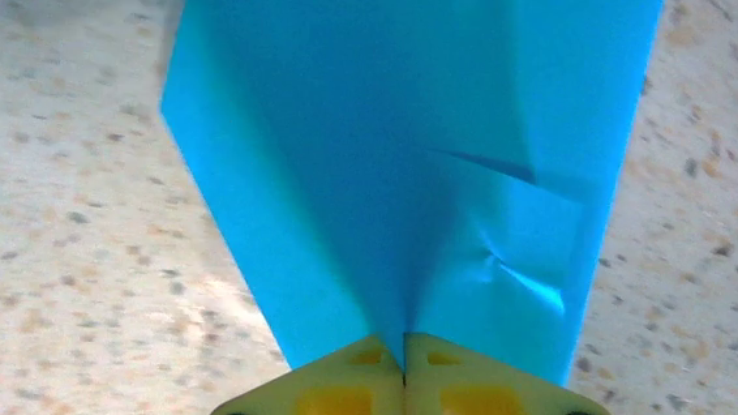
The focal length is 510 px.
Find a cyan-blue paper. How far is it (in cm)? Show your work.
Location: (415, 37)
Opposite edges: (166, 89), (631, 117)
Size in the image = sqrt((631 - 166)^2 + (117 - 89)^2) = 466 px
True size ≈ 9.6 cm
Depth = focal length * true size / size in the image = 510 * 9.6 / 466 = 10.5 cm
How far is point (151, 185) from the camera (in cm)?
11.1
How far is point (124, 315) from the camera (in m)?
0.110
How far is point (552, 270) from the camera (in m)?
0.092
